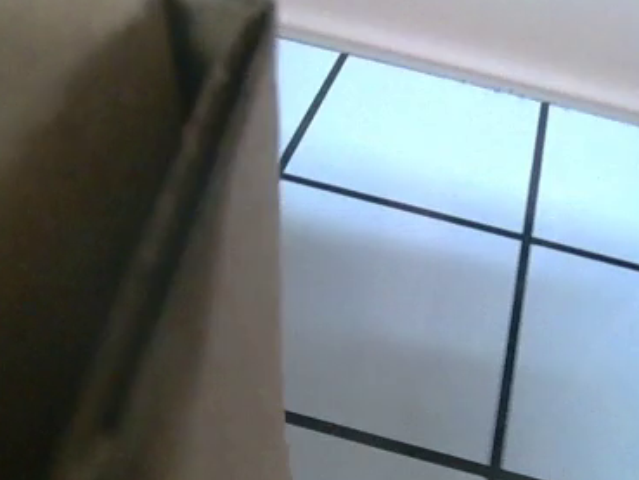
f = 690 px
How far into the scene is the point at <390, 226>, counting from the camera?
(1) 14.1 cm (2) 25.5 cm (3) 7.7 cm (4) 4.3 cm
=> (2)
So how far away from us is the point at <326, 144> in this picture?
(1) 45.6 cm (2) 28.8 cm
=> (2)
Which is the more distant of the point at <572, 153> and the point at <523, 395>?
(1) the point at <523, 395> (2) the point at <572, 153>
=> (2)
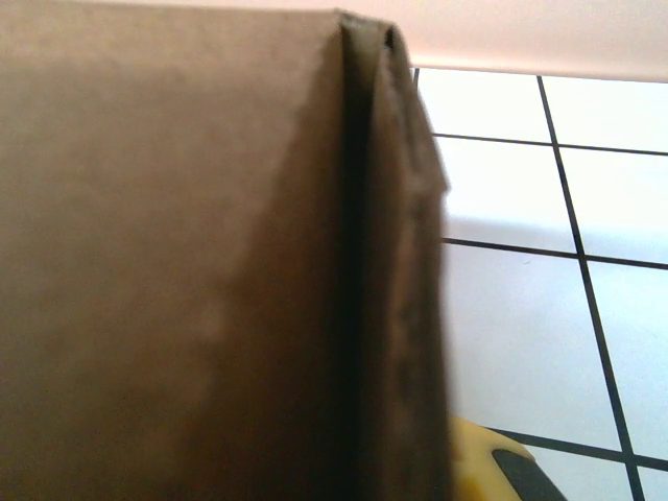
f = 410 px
How far into the scene is the point at <605, 149>, counting from the camera?
(1) 27.4 cm (2) 3.3 cm (3) 6.7 cm (4) 13.6 cm
=> (1)
So how far away from us is the point at <664, 273> in this picture?
(1) 42.1 cm (2) 173.3 cm (3) 20.8 cm (4) 85.5 cm
=> (3)
Which is the more distant of the point at <554, 117> and the point at <468, 310>?
(1) the point at <468, 310> (2) the point at <554, 117>
=> (2)
